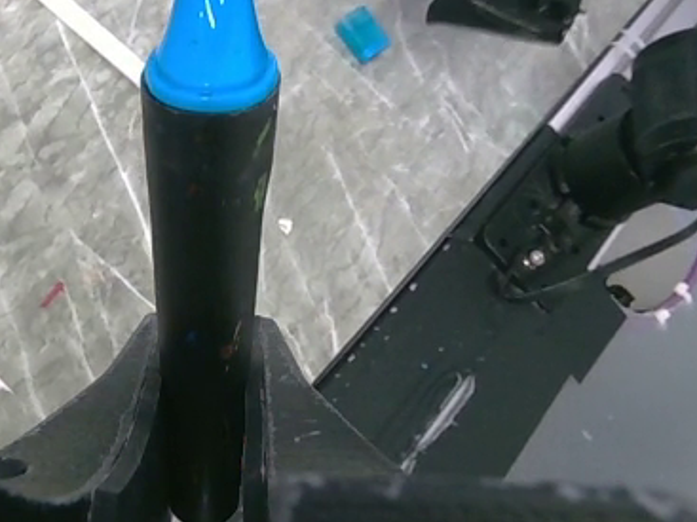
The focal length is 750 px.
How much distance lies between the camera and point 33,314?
1.159 feet

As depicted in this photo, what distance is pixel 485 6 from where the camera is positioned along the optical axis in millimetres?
356

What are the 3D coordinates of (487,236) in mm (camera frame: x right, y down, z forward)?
(85, -16, 481)

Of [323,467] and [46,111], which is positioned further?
[46,111]

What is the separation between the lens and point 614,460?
1.590ft

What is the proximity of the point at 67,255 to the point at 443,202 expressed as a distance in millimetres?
237

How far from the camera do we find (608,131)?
0.48 meters

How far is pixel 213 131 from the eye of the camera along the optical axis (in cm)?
8.1

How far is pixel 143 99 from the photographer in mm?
81

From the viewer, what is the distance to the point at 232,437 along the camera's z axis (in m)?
0.11

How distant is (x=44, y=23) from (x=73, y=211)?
112 millimetres

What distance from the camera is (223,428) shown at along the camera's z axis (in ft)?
0.36

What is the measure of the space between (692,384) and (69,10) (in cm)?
46.5

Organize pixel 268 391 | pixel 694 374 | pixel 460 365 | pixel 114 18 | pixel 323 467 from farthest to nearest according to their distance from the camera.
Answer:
pixel 694 374 → pixel 460 365 → pixel 114 18 → pixel 268 391 → pixel 323 467

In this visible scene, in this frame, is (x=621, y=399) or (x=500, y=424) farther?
(x=621, y=399)

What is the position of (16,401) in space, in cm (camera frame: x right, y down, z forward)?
(-15.9, 6.8, 34.0)

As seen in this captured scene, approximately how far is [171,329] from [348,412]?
12.73 inches

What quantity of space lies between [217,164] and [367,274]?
36.3cm

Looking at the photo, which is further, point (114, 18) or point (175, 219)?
point (114, 18)

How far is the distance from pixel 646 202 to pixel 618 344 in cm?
9.7

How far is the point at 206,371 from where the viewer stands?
103 millimetres

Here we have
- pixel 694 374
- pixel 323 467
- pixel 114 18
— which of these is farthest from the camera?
pixel 694 374

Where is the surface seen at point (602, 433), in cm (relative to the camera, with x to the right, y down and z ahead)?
(15.6, 10.7, 48.7)
